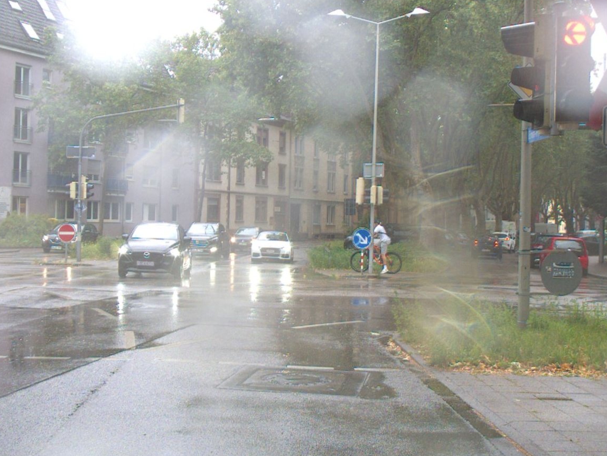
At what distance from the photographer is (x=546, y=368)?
9.32 metres

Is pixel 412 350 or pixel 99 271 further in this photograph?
pixel 99 271

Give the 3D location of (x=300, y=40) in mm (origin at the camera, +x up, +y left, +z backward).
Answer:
(7111, 134, -33954)

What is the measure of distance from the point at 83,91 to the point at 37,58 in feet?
22.2

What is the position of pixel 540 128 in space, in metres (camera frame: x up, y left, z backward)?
(0.81, -2.02, -7.37)

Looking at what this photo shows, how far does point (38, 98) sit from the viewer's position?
5081cm

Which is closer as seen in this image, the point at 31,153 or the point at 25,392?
the point at 25,392

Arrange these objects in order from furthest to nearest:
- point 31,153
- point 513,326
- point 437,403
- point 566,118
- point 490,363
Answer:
point 31,153, point 513,326, point 490,363, point 437,403, point 566,118

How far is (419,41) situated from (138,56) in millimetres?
25103

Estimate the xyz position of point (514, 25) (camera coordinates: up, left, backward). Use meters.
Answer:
(1.63, -1.79, -7.31)

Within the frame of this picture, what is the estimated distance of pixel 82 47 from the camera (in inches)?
2074

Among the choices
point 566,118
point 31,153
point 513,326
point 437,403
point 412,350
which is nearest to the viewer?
point 566,118

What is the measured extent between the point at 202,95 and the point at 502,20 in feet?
188

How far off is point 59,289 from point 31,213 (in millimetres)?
28502

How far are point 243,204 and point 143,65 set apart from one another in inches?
1050

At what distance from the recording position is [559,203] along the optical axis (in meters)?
7.39

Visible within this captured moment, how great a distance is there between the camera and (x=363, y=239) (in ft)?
91.2

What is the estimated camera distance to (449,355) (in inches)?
372

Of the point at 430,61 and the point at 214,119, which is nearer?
the point at 430,61

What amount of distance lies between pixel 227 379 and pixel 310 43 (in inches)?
1152

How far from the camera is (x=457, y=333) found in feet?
35.6

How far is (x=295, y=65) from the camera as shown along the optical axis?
3371 centimetres

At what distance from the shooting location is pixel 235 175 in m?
78.1
